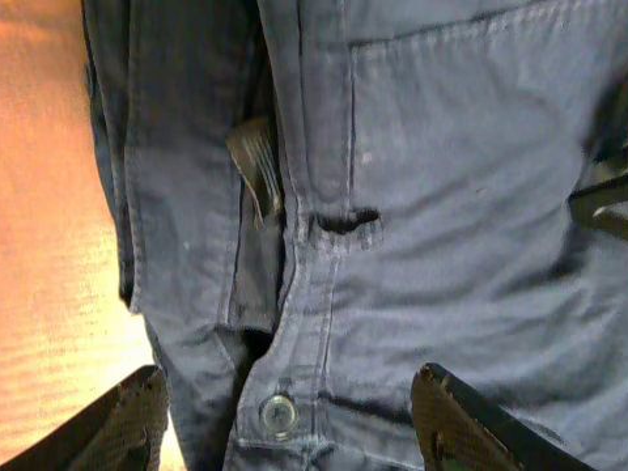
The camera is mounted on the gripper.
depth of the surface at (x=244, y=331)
About 188 mm from the camera.
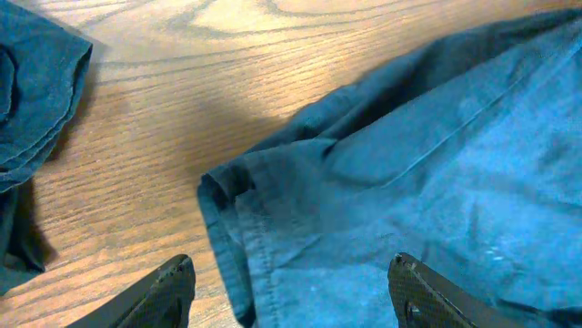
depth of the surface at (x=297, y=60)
About 292 mm from the camera.
